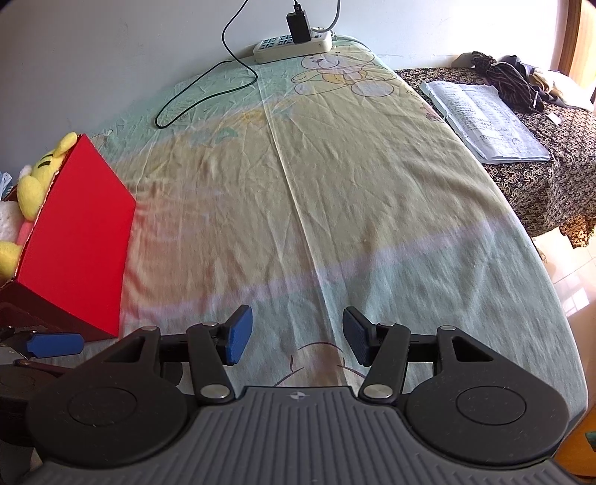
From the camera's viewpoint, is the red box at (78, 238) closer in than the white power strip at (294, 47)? Yes
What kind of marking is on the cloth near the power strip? There is an outlined cartoon animal drawing on the cloth there.
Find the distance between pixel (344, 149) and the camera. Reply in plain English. About 0.305 metres from the camera.
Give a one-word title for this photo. Tabletop
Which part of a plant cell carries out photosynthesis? The chloroplast
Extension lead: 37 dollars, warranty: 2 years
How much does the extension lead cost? The extension lead costs 37 dollars.
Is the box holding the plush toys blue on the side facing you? No, the side of that box is red.
